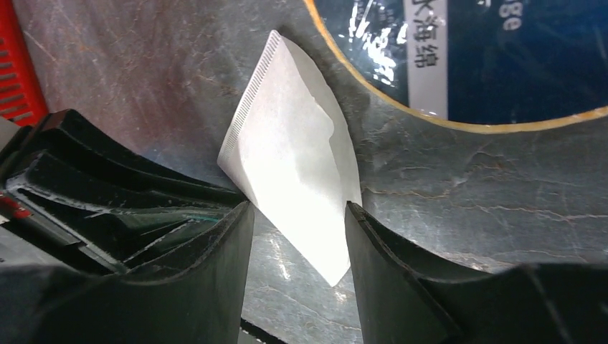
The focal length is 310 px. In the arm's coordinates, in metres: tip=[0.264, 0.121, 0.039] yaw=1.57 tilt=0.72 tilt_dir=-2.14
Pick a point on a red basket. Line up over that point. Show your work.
Red basket: at (24, 110)
Going straight down, the gripper lands at: (324, 188)
Offset right in the picture ≈ -0.440 m
Offset up in the picture ≈ -0.035 m, after correcting for the viewing angle (in raw pixels, the point is above the landing spot)
Picture right, in the arm's axes = (cos(yaw), sin(yaw)) = (cos(1.57), sin(1.57)) = (0.001, 1.000)
Picture up, in the arm's axes = (-sin(yaw), cos(yaw)) = (-1.000, 0.001)
Move = offset right × picture right + offset up × picture up = -0.440 × (0.001, 1.000) + (-0.035) × (-1.000, 0.001) = (0.035, -0.440) m
Target = tip + move = (0.264, 0.121) + (0.035, -0.440) = (0.299, -0.319) m
Distance to move = √(0.035² + (-0.440)²) = 0.441 m
Lined up before moving (within 0.02 m)? 0.441 ≥ 0.02, so no
